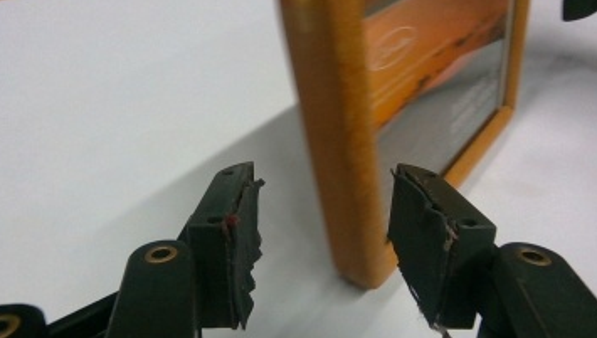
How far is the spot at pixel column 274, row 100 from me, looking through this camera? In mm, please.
approx. 234 mm
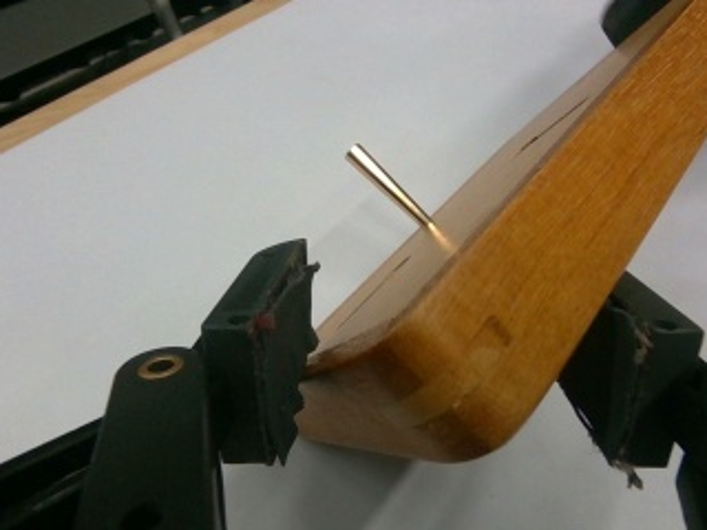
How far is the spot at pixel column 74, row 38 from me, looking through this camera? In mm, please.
approx. 1817 mm
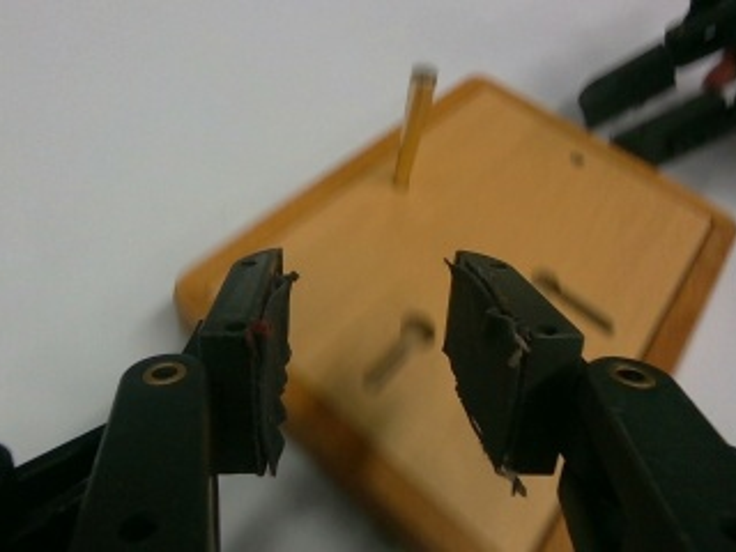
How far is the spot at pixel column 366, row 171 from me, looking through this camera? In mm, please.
approx. 172 mm
